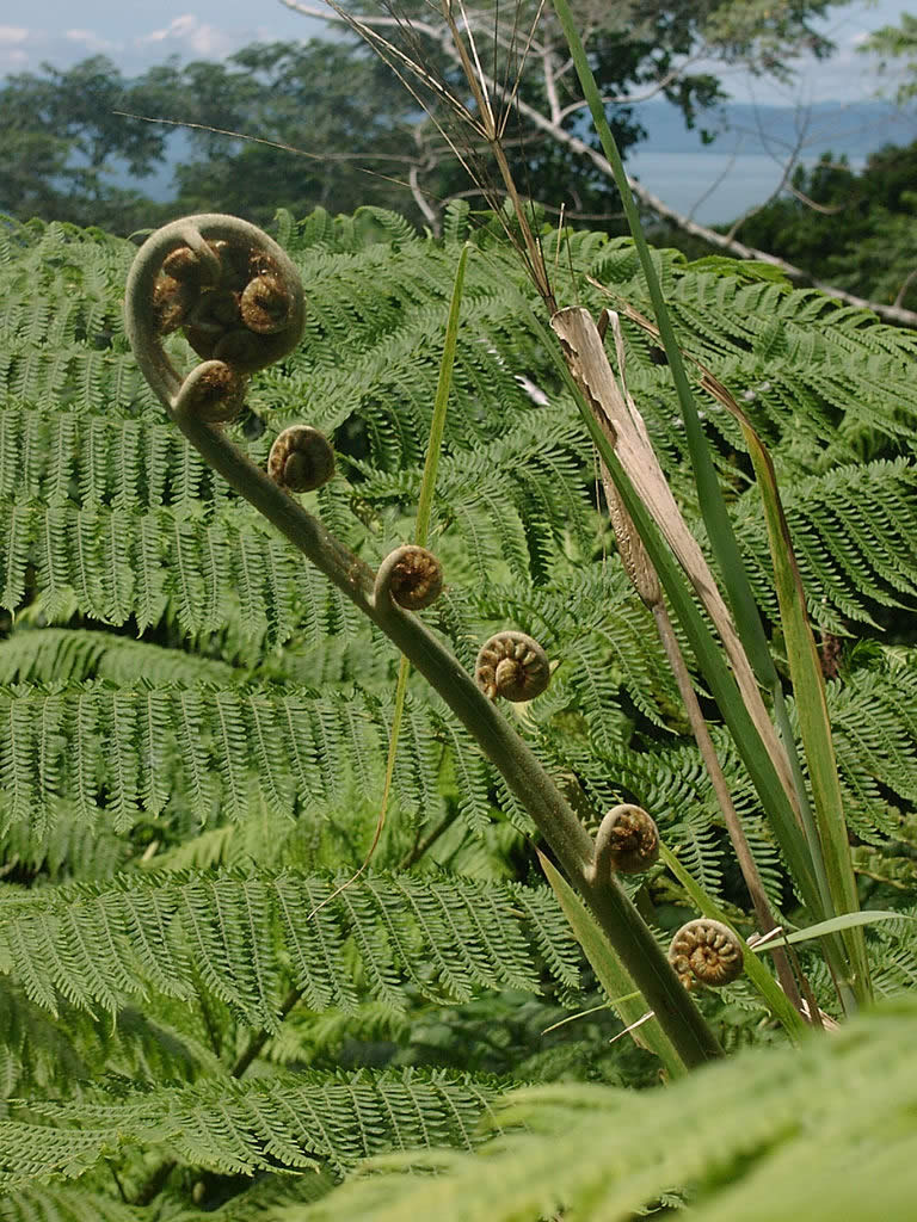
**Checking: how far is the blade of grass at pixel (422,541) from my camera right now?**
Maybe 32.2 inches.

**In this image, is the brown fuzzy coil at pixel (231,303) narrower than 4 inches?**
Yes

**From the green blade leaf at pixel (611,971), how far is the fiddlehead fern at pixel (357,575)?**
Roughly 10.2 inches.

